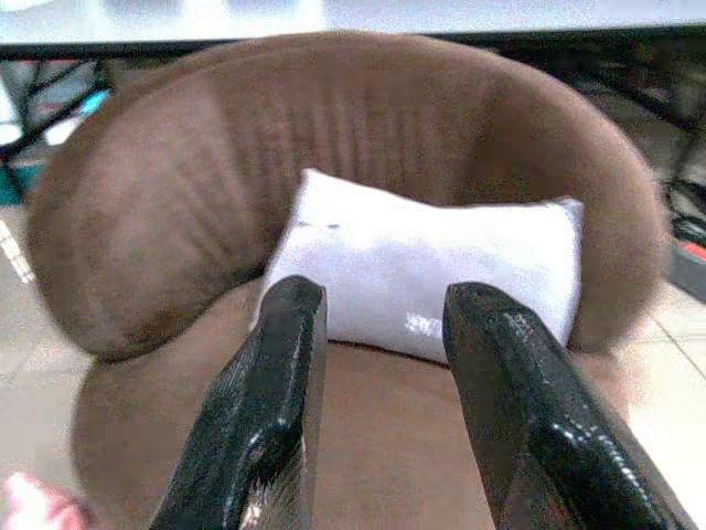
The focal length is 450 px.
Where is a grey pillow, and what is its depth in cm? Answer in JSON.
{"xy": [429, 272], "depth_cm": 53.0}
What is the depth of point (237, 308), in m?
0.697
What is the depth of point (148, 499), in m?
0.481
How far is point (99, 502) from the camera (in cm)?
50.7
